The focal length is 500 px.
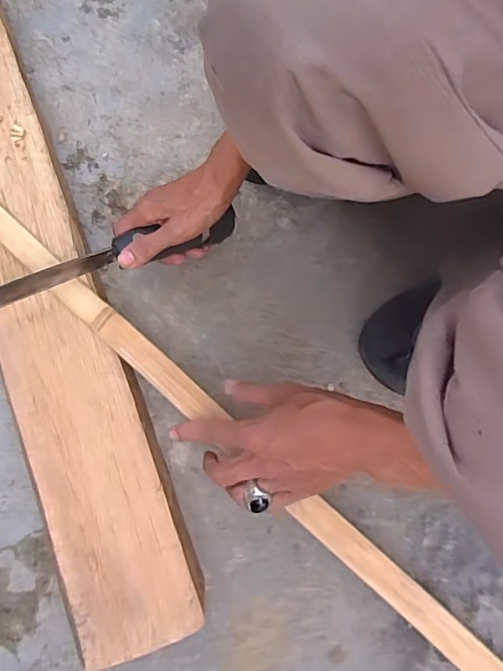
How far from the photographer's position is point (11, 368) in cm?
49.3

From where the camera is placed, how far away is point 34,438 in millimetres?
502

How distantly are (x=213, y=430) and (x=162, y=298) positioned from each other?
0.491 ft

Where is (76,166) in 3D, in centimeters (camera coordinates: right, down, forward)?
(-20.5, -19.6, 53.4)

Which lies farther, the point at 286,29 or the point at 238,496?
the point at 238,496

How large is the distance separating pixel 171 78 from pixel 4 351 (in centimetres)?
36.1

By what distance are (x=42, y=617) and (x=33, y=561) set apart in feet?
0.16

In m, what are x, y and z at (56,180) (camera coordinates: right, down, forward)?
(-0.209, -0.163, 0.488)

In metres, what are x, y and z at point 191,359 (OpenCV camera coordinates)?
(-0.070, 0.018, 0.567)

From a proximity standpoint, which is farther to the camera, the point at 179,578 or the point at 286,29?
the point at 179,578

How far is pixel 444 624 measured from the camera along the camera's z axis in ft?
1.83

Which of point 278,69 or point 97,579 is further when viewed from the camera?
point 97,579

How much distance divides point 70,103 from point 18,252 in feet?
0.65

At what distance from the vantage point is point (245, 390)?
51.1 centimetres

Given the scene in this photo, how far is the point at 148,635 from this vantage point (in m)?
0.52

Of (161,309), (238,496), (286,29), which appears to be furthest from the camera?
(161,309)

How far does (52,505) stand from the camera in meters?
0.50

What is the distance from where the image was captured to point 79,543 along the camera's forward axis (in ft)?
1.66

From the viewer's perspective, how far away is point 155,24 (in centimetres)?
52.9

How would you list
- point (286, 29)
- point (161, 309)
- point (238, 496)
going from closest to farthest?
point (286, 29) → point (238, 496) → point (161, 309)

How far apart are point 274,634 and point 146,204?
1.420 feet

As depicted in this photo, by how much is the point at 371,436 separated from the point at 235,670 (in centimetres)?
31.0

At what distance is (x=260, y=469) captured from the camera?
474 mm
